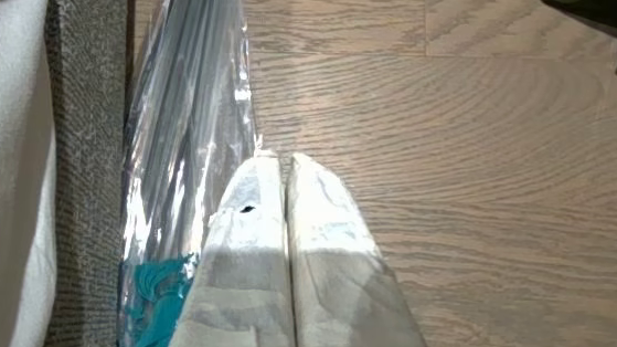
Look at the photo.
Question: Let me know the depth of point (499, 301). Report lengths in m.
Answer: Point (499, 301) has a depth from the camera of 0.637 m.

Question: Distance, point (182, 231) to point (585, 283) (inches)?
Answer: In the real scene, point (182, 231) and point (585, 283) are separated by 13.8 in, point to point.

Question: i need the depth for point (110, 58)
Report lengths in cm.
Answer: Point (110, 58) has a depth from the camera of 44.6 cm.

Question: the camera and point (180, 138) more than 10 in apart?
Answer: yes

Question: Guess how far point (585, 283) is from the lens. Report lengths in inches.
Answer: The depth of point (585, 283) is 25.5 in.

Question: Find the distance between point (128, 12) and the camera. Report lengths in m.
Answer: In camera coordinates, point (128, 12) has a depth of 0.649 m.

